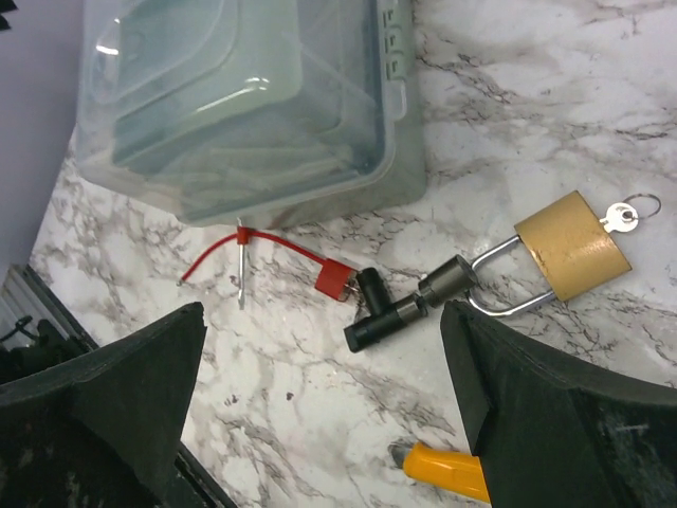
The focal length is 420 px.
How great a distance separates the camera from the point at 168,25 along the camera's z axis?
24.0cm

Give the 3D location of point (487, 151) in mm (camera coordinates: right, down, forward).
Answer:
(123, -89, 351)

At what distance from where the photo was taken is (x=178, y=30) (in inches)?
9.21

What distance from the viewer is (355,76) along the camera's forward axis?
0.259m

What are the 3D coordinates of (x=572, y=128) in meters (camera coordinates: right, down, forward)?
(0.179, -0.099, 0.318)

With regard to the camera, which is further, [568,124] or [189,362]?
[568,124]

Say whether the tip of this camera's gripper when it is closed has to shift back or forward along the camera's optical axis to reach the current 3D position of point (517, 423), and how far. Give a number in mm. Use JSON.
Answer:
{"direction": "back", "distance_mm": 59}

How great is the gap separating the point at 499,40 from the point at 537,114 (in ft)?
0.260

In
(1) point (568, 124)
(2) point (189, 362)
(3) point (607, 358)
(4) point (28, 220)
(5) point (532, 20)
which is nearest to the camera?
(2) point (189, 362)

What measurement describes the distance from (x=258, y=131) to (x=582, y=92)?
25.5 centimetres

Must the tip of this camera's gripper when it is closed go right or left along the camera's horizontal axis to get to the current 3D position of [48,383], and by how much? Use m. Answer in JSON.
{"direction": "left", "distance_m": 0.051}

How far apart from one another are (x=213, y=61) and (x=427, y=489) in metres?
0.348

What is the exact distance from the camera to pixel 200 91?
217 millimetres

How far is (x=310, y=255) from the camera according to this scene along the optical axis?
42.8 centimetres

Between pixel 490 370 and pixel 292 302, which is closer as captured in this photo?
pixel 490 370

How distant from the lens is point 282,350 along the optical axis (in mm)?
437

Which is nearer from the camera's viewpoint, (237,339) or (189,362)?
(189,362)

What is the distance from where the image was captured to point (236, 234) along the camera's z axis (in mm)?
492

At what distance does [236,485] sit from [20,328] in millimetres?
560

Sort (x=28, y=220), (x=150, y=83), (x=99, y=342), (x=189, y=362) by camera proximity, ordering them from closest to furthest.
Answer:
(x=189, y=362) < (x=150, y=83) < (x=99, y=342) < (x=28, y=220)

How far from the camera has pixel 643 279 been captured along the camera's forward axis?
0.925 feet

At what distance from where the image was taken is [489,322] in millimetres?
118

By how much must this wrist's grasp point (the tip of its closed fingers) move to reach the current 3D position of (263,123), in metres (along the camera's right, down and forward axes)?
(-0.036, -0.092, 0.074)

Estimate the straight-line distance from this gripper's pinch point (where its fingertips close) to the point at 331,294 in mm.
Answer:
244

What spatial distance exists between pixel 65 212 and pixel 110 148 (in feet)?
1.908

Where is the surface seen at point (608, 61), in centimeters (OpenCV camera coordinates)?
(20.2, -14.8, 31.0)

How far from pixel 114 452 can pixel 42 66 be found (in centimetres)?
88.2
